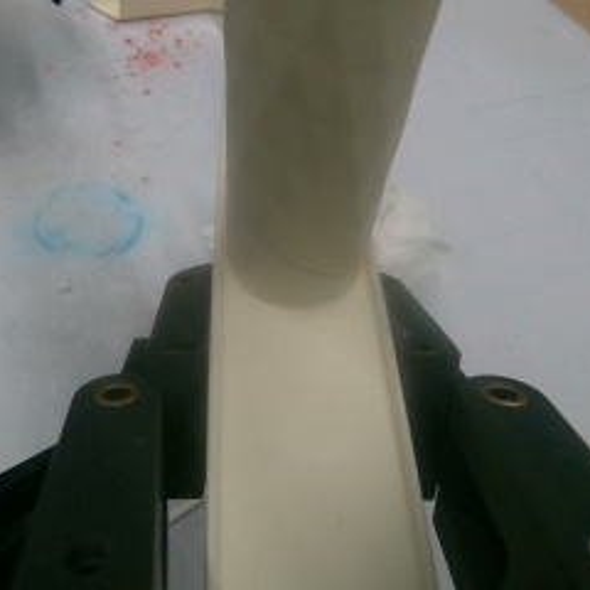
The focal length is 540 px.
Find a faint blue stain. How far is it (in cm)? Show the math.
Pixel: (87, 222)
Opposite edges: (35, 220), (143, 220)
Apparent span = 143 - 35 = 108 px
Actual span ≈ 4.8 cm
Depth = focal length * actual span / apparent span = 540 * 4.8 / 108 = 24.0 cm
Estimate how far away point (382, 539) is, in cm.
6.6
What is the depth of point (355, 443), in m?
0.074
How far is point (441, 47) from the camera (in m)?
0.360
